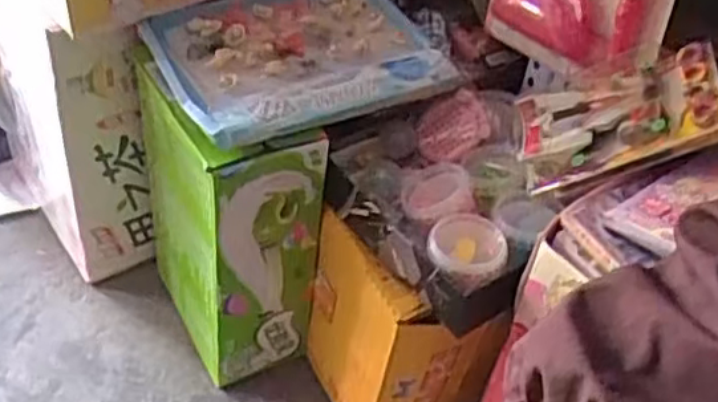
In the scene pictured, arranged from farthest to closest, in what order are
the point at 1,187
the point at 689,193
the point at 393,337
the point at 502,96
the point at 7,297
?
1. the point at 1,187
2. the point at 7,297
3. the point at 502,96
4. the point at 393,337
5. the point at 689,193

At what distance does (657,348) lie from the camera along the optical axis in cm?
36.2

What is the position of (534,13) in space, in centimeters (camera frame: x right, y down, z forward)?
(17.0, -18.1, 79.8)

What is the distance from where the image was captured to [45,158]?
3.319 ft

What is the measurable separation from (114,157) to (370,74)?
31.0cm

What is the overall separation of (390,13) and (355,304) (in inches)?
12.49

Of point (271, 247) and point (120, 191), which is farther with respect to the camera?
point (120, 191)

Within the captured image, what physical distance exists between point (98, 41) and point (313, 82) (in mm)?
211

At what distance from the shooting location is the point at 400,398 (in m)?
0.839

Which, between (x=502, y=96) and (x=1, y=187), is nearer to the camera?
(x=502, y=96)

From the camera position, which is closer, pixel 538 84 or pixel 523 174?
pixel 523 174

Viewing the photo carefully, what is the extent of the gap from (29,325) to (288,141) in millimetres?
446

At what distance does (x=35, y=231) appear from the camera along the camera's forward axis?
41.76 inches

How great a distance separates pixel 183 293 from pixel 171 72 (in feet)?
0.990

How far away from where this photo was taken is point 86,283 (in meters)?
1.013

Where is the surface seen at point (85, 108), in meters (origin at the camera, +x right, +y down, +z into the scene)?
(-0.278, -0.095, 0.835)

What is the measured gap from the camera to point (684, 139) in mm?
669

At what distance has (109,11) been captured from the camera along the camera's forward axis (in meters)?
0.751

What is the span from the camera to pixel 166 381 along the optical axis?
37.21 inches

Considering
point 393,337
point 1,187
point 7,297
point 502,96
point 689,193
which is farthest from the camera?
point 1,187

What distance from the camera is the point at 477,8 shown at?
3.034 ft

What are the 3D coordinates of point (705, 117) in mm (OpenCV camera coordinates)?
(276, -67, 657)

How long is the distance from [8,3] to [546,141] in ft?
1.891
